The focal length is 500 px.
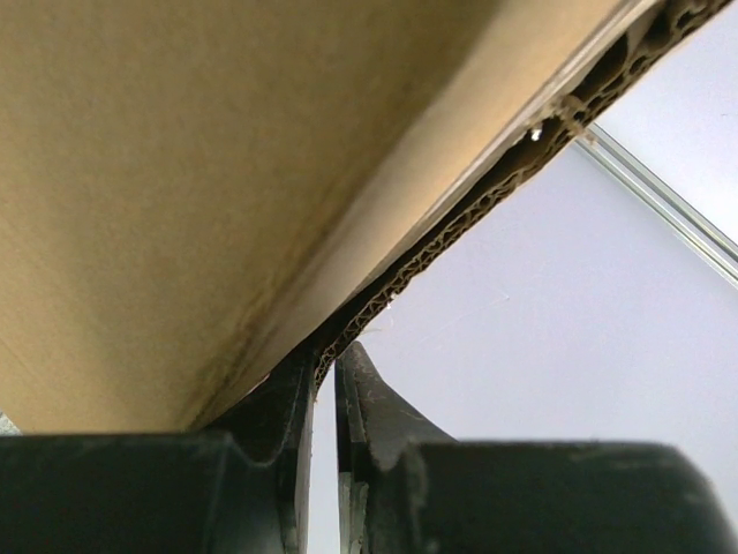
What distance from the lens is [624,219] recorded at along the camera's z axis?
758 mm

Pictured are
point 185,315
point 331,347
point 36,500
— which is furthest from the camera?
point 331,347

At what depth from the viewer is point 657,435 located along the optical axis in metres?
0.756

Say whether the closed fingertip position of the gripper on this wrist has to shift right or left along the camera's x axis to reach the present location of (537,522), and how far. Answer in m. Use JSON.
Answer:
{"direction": "right", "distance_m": 0.022}

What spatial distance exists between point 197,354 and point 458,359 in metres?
0.660

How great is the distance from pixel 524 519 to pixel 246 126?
0.061 m

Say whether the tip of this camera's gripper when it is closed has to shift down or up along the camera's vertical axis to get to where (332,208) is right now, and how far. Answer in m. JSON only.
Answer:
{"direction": "up", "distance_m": 0.031}

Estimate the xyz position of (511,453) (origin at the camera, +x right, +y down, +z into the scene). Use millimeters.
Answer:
(9, 12, 34)

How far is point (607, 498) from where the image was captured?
32 mm

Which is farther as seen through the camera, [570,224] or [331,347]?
[570,224]

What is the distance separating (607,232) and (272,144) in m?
0.776

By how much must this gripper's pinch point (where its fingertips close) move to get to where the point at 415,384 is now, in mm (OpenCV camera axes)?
(78, 136, 574)

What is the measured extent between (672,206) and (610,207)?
9.7cm

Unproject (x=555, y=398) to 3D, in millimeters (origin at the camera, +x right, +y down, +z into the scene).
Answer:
(272, 179, 742)

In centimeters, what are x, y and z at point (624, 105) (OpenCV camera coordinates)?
(34.2, -23.0, 68.8)

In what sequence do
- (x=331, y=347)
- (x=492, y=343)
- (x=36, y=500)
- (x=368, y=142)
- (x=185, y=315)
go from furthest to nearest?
(x=492, y=343)
(x=331, y=347)
(x=185, y=315)
(x=368, y=142)
(x=36, y=500)

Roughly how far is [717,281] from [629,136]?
259mm

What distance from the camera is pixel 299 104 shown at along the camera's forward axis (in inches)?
2.65

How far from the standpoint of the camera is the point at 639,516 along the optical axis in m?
0.031

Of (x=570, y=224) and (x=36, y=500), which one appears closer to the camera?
(x=36, y=500)

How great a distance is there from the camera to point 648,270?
2.496 ft

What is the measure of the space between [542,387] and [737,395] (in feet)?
0.980

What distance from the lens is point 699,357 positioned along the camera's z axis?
30.14 inches

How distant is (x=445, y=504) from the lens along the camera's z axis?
0.102ft

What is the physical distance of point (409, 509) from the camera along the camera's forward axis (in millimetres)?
31

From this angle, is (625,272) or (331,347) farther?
(625,272)

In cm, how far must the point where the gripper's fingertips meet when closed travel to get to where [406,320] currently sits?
57.9
